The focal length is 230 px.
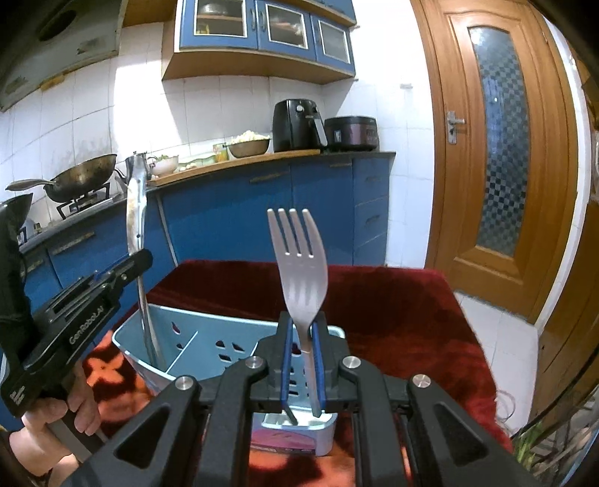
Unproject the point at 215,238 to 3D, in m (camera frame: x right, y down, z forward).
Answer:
(-0.264, -0.068, 0.682)

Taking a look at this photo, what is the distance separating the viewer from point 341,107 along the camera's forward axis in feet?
4.262

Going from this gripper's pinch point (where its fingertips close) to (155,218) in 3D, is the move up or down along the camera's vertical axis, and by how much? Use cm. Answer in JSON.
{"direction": "up", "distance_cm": 15.1}

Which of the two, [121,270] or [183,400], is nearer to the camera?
[183,400]

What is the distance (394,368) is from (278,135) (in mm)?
1115

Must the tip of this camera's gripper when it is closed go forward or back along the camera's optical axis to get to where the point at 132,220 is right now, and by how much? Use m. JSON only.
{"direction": "forward", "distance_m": 0.036}

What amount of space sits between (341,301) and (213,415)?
30.1cm

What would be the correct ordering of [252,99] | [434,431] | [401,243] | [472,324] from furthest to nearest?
[401,243] > [252,99] > [472,324] > [434,431]

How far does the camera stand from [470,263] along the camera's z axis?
1061 mm

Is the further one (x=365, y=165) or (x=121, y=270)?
(x=365, y=165)

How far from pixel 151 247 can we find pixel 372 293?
0.578 m

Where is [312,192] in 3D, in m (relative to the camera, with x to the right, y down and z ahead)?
(0.049, -0.271, 0.896)

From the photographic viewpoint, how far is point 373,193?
1195 millimetres

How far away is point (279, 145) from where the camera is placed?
1.039 meters

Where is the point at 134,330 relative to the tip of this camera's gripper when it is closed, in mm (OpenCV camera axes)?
(-161, 32, 44)

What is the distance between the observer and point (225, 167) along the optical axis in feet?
1.976

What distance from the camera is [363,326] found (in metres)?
0.287

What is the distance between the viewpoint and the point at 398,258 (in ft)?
4.798

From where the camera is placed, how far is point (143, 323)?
0.177 metres

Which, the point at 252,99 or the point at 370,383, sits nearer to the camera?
the point at 370,383

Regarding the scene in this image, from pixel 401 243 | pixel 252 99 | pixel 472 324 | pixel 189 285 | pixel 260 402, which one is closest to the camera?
pixel 260 402

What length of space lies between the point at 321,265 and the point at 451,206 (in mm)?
1292

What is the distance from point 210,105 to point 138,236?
3.689 ft

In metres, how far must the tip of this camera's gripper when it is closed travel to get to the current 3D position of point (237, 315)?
0.224

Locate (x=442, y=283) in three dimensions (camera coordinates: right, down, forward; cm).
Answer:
(24.8, 4.0, 34.4)

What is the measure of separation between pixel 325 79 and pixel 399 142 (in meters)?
0.657

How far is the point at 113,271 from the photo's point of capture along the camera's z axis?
0.429 feet
